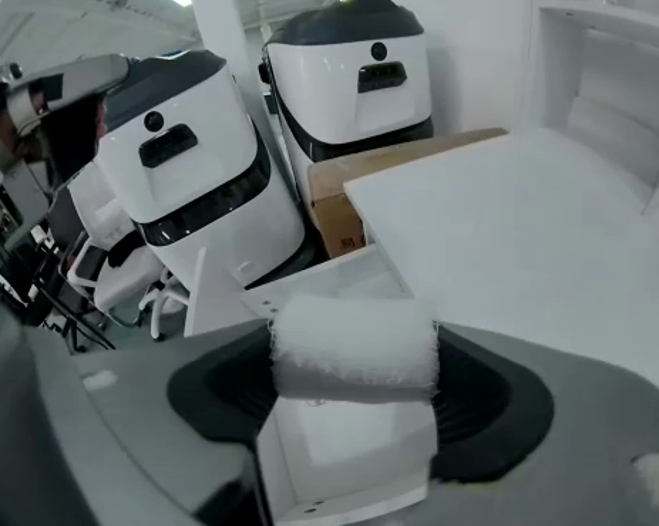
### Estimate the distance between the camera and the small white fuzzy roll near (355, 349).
8.0 cm

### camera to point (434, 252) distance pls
18.8 cm

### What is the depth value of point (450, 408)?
7.4 cm

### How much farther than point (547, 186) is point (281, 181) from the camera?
59.4 cm

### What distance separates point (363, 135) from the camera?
56.5 cm

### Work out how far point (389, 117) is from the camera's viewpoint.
54.4 cm

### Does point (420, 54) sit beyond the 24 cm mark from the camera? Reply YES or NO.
YES

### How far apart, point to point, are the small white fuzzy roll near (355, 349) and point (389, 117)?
68.6 cm

